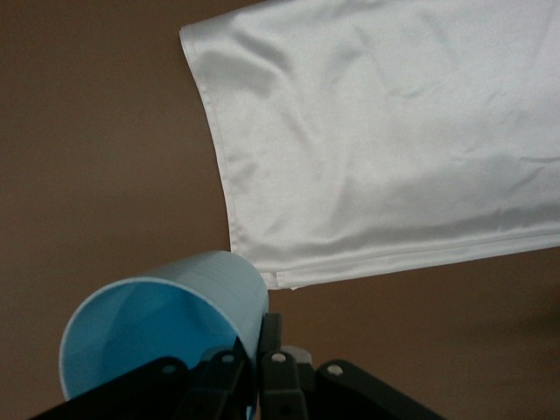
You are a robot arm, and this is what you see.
At which pixel can you see the tilted cup, and how far away, in cm?
<167, 325>, 18.1 cm
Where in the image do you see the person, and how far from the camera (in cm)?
Not in this picture.
Are the camera and the point at <231, 41> more than 60 cm apart? Write 1 for yes and 0 for no.
0
Would you say the point at <171, 220> or the point at <220, 356> is farther from the camera?
point at <171, 220>
